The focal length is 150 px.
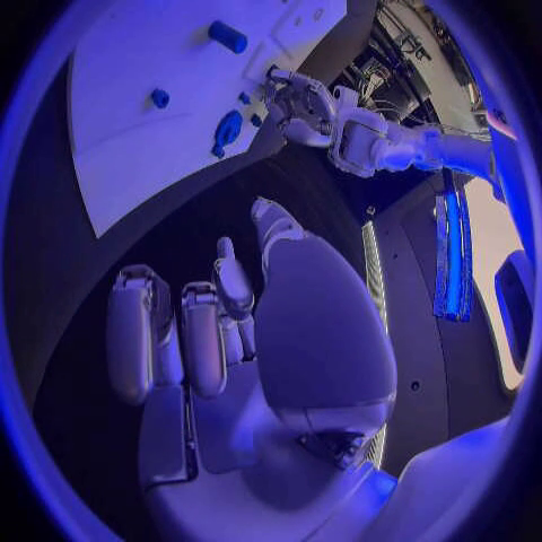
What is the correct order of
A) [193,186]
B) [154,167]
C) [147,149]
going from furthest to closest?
1. [193,186]
2. [154,167]
3. [147,149]

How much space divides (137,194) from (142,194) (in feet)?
0.039

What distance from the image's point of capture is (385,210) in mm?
2236

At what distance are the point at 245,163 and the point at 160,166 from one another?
0.371 m

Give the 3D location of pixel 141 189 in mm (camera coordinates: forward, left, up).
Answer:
(154, 170, 89)

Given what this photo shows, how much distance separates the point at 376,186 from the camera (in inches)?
83.69

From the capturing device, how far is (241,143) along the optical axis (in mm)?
327

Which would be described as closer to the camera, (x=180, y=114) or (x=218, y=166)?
(x=180, y=114)

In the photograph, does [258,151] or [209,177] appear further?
[258,151]

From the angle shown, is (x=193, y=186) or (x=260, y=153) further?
(x=260, y=153)

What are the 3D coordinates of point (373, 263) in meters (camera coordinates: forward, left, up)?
(1.907, -1.565, 0.084)

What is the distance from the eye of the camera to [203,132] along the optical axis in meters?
0.189

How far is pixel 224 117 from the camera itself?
0.653 feet

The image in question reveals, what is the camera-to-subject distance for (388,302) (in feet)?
4.700

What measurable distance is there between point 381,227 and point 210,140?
9.378 ft

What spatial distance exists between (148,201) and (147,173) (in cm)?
6.6

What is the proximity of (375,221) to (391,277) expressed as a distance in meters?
1.151

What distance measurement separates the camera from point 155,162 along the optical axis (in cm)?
14.6

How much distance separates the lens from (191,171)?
9.28 inches

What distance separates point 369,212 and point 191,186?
9.719ft

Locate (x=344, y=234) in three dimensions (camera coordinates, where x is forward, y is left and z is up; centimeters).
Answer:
(180.2, -101.9, 38.1)

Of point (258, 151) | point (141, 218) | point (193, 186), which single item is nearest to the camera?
point (141, 218)

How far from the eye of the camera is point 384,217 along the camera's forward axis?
86.16 inches
